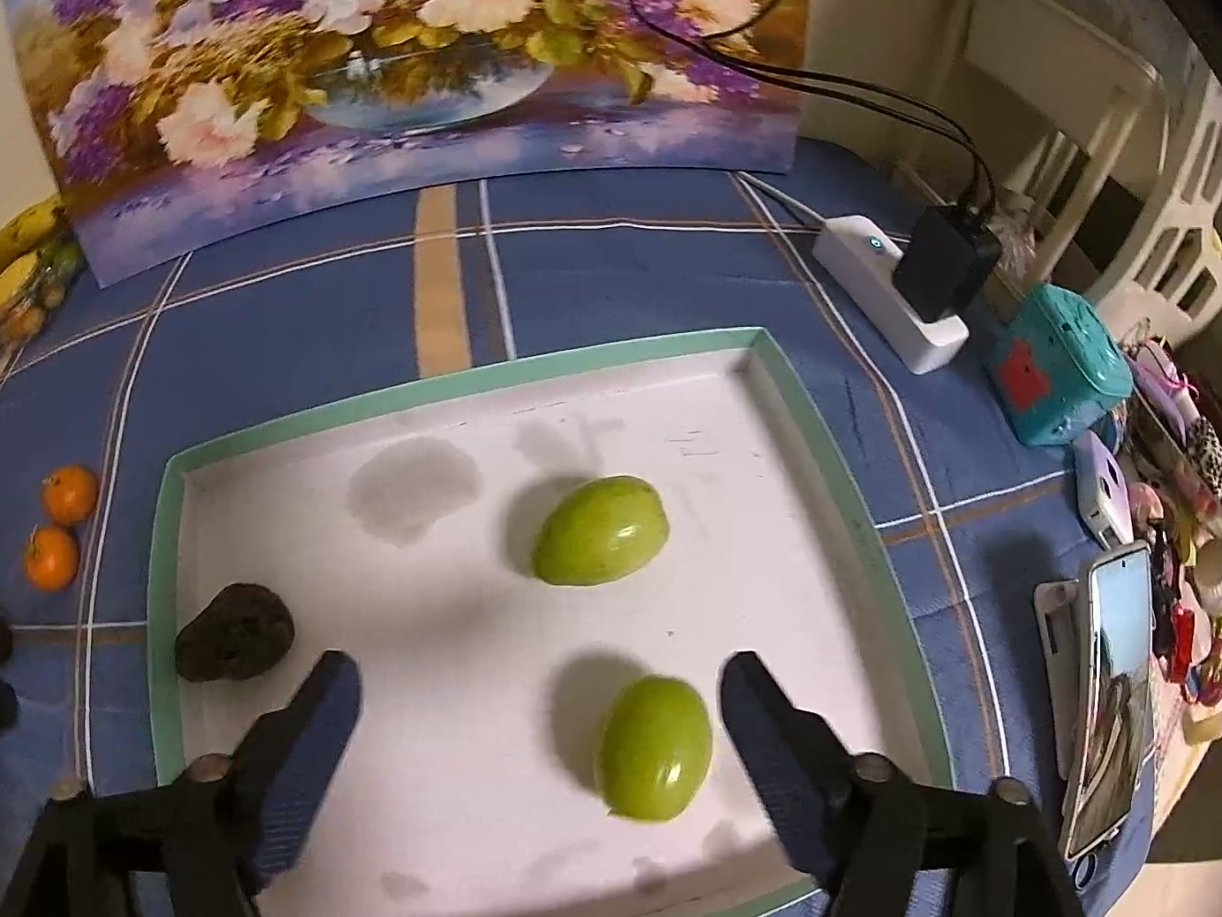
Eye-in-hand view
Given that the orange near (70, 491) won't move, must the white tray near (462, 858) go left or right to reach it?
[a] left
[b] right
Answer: [a]
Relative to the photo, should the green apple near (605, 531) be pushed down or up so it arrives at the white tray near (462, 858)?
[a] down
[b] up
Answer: [a]
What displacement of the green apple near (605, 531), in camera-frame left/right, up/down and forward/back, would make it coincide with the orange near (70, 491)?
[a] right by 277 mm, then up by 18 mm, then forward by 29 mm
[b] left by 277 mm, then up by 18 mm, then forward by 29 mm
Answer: [b]
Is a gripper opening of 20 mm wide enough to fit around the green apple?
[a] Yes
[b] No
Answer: [b]
